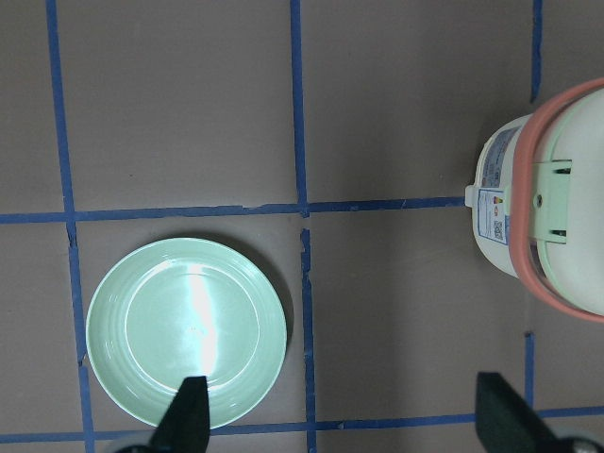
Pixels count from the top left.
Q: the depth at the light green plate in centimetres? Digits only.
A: 46.4
